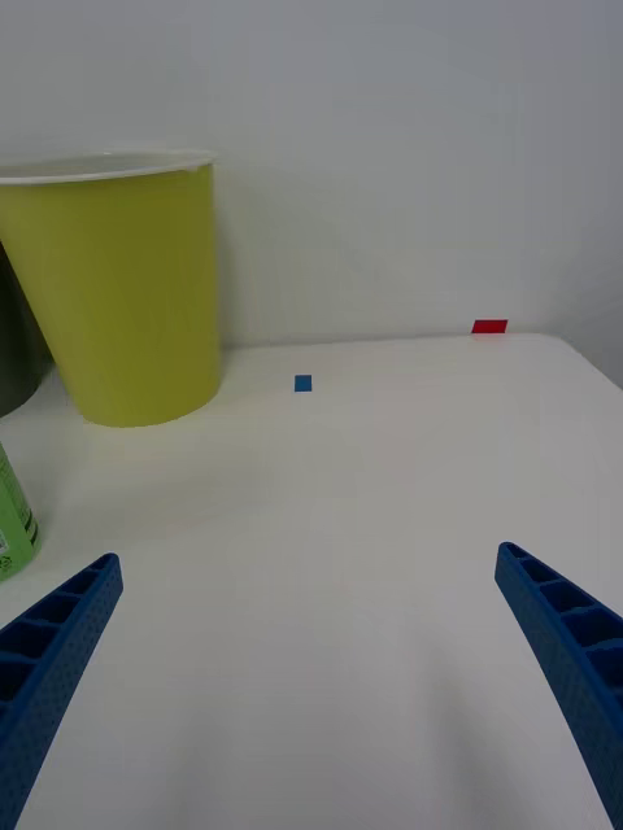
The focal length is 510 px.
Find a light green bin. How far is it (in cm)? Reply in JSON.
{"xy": [130, 298], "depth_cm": 42.7}
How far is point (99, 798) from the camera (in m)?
0.233
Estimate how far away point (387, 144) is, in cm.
53.3
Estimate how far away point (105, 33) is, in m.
0.469
